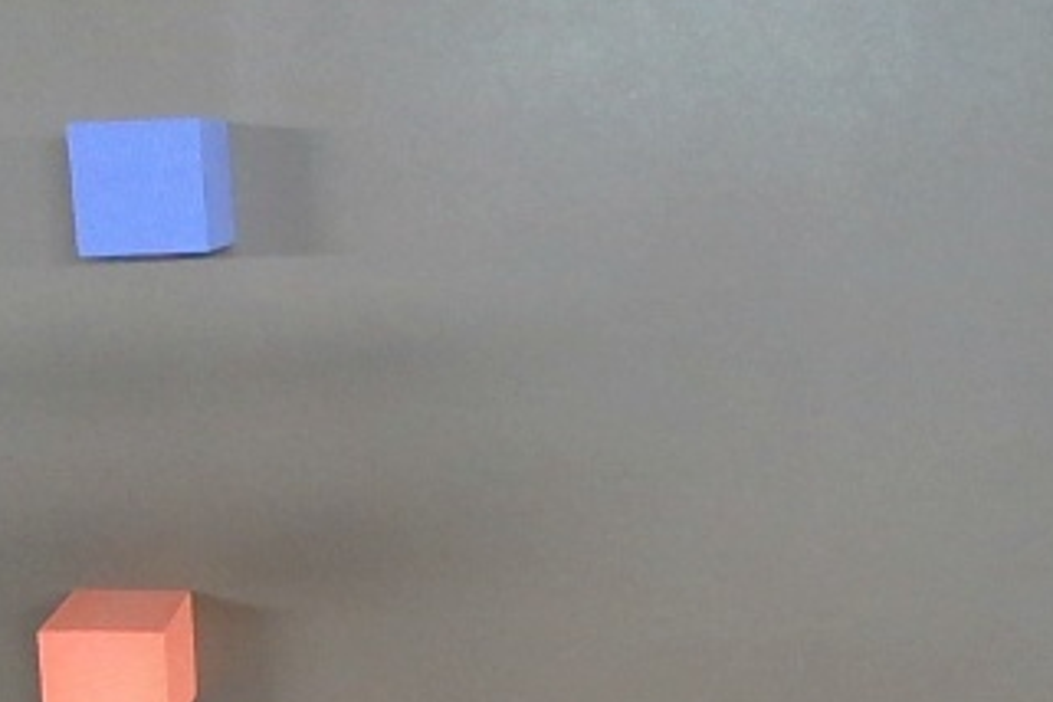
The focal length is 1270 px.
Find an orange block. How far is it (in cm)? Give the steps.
Pixel: (116, 670)
Opposite edges: (41, 670), (198, 670)
Size in pixels = 198 - 41 = 157 px
Physical size ≈ 7.8 cm
Distance from the camera = focal length * physical size / size in pixels = 1270 * 7.8 / 157 = 63.1 cm
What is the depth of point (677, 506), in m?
0.658
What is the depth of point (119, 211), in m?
0.571
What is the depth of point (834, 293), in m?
0.636
